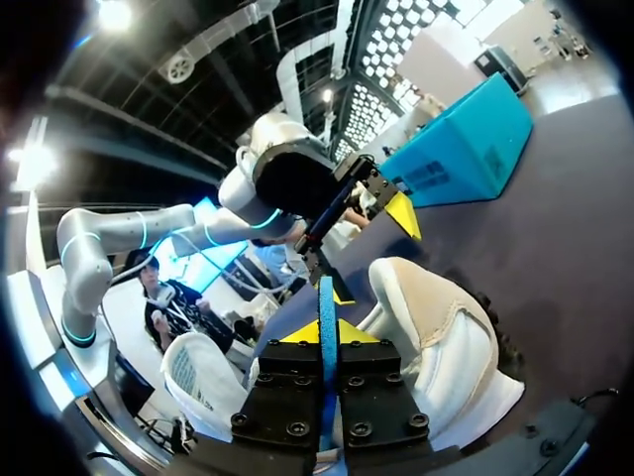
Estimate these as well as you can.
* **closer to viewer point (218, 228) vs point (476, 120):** point (476, 120)
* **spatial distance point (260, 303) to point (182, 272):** 268.8 centimeters
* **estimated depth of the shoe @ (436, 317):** 7.1 centimeters
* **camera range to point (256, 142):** 32.8 centimeters
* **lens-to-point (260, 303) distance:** 400.3 centimeters
